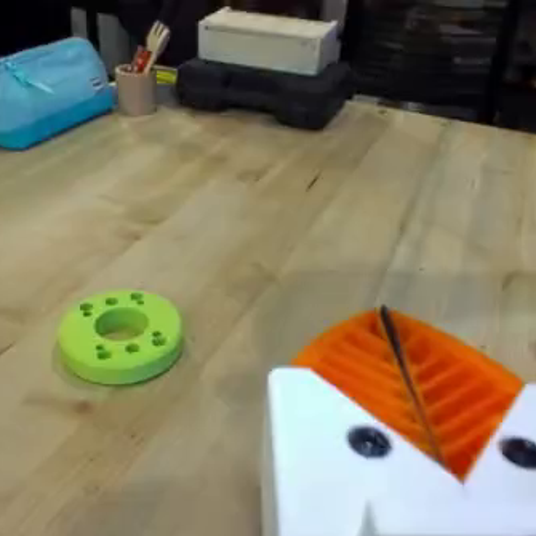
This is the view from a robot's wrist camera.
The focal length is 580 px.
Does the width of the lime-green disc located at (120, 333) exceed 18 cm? nope
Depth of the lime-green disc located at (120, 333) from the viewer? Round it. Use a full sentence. Looking through the camera, the lime-green disc located at (120, 333) is about 17 in away.
